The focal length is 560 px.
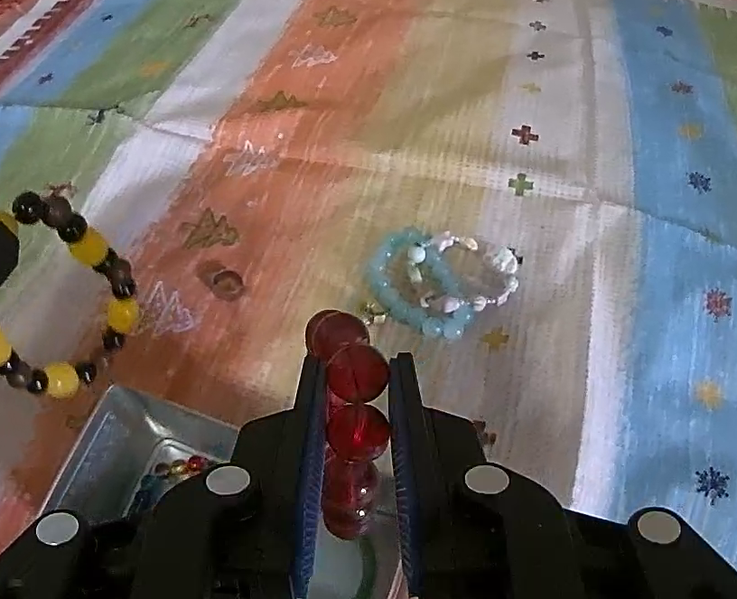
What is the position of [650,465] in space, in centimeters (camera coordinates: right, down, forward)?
(14.7, 9.0, 25.6)

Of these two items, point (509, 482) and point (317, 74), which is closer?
point (509, 482)

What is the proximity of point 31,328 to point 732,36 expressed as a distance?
2.370 ft

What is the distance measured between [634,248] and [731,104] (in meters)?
0.239

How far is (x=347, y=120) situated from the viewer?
40.0 centimetres

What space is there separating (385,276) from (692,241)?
20.7 cm

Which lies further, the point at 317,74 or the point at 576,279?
the point at 317,74

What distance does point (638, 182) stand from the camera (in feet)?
1.174

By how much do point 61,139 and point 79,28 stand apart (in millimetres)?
217

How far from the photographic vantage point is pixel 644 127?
0.389 metres

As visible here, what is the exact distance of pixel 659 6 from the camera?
50.5 centimetres

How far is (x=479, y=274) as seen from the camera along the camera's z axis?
0.324 m

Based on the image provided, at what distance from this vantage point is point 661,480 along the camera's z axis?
251mm

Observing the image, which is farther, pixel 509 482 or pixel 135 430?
pixel 135 430

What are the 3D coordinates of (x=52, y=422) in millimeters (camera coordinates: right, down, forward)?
(-175, 73, 271)

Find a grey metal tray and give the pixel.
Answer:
[116,430]

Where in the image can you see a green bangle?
[361,594]

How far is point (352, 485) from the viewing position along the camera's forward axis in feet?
0.408

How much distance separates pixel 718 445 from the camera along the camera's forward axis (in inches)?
10.16
